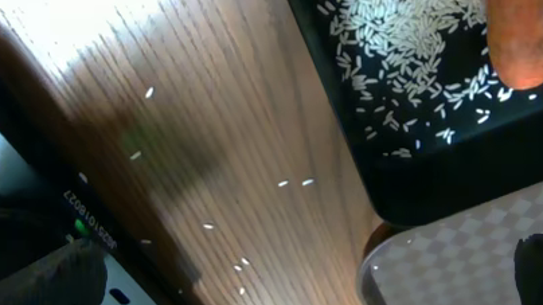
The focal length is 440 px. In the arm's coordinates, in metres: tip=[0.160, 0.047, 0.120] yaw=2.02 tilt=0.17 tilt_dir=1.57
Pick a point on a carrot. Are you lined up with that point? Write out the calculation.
Carrot: pixel (520, 42)
Spot straight below the gripper: (267, 37)
Gap right in the image ≈ 0.110 m
Gap up in the image ≈ 0.005 m
Image right, in the arm's axes = (cos(yaw), sin(yaw)) = (cos(2.02), sin(2.02)) = (-0.434, 0.901)
Image up, in the arm's axes = (-sin(yaw), cos(yaw)) = (-0.901, -0.434)
Move = gap right × image right + gap up × image up = 0.110 × (-0.434, 0.901) + 0.005 × (-0.901, -0.434) = (-0.052, 0.097) m
New position = tip + move = (0.160, 0.047) + (-0.052, 0.097) = (0.108, 0.144) m
Distance to move = √((-0.052)² + 0.097²) = 0.110 m
Lined up (within 0.02 m)? 0.110 ≥ 0.02, so no
